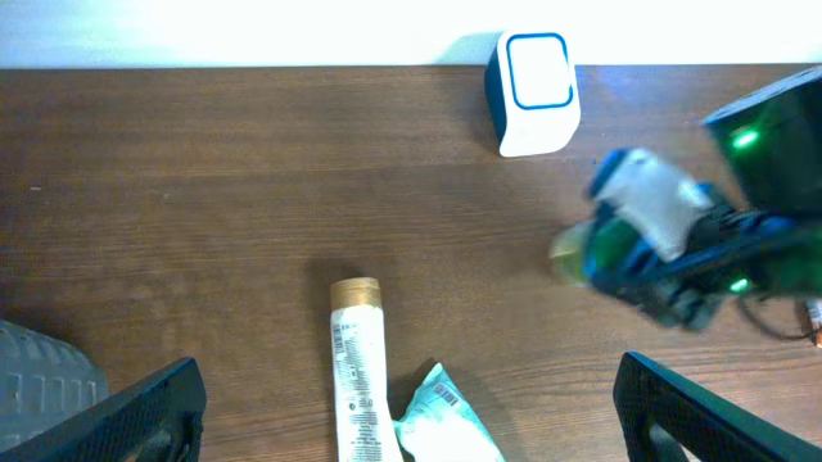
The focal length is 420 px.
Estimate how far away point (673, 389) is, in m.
0.075
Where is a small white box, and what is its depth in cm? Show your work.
Pixel: (532, 95)
Opposite edges: (524, 33), (539, 153)
Apparent size = √((539 − 524)² + (153 − 33)²) = 121 px
Real size ≈ 13.7 cm
Depth = focal length × real size / apparent size = 420 × 13.7 / 121 = 47.6 cm
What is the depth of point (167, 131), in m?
0.464
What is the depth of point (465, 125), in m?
0.516
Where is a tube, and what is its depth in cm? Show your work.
Pixel: (366, 438)
Opposite edges: (334, 372), (385, 369)
Apparent size = √((385 − 334)² + (372 − 369)²) = 51 px
Real size ≈ 4.6 cm
Depth = focal length × real size / apparent size = 420 × 4.6 / 51 = 37.9 cm
